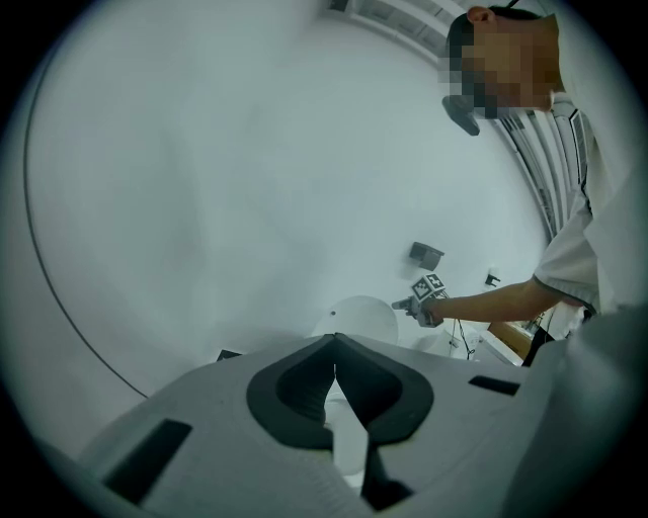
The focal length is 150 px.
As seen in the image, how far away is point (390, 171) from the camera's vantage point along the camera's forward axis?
71.6cm

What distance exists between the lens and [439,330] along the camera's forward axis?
3.721 feet

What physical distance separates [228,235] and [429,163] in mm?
1192

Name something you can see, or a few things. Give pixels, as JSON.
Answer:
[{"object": "lid", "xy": [359, 318]}]

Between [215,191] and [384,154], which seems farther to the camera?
[384,154]

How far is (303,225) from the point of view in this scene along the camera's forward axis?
2.371ft

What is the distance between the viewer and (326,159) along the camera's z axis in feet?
2.144

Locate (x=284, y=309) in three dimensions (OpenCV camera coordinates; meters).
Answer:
(-0.254, 0.283, 0.823)

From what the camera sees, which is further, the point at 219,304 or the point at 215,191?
the point at 219,304

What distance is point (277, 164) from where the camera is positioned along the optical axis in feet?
2.046

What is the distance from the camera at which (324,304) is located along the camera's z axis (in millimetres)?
855

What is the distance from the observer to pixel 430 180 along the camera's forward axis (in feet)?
2.507

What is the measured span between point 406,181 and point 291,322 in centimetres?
104.1

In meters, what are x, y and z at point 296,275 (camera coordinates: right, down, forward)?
(-0.171, 0.087, 0.784)

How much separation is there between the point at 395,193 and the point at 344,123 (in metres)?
0.446

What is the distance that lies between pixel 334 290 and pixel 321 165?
65.3cm

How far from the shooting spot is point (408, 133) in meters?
0.666

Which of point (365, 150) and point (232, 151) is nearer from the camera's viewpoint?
point (232, 151)
